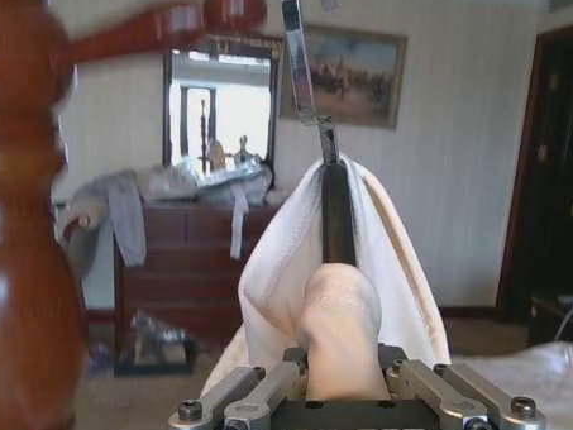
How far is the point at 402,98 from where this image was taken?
135.14 inches

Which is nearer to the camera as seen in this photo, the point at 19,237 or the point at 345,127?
the point at 19,237

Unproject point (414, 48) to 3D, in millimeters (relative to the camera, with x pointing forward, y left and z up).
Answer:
(3385, -868, 1123)

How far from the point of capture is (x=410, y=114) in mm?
3460

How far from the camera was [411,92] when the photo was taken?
135.20 inches

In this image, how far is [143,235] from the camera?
2813 millimetres

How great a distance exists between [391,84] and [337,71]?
1.273ft

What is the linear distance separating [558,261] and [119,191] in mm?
3006

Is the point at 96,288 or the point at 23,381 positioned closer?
the point at 23,381

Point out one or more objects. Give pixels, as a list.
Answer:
- hook (291, 14)
- bunched fabric (337, 276)

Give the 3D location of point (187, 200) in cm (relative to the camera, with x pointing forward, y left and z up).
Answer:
(292.7, 56.6, 8.1)

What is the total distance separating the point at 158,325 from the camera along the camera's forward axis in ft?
9.572

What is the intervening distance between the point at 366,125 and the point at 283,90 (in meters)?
0.609

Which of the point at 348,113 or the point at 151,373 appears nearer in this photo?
the point at 151,373

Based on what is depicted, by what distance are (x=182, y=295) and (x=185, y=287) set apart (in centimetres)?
4.9

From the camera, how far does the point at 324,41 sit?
3290 millimetres

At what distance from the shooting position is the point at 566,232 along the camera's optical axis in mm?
3438

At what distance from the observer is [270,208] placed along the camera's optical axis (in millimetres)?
2972
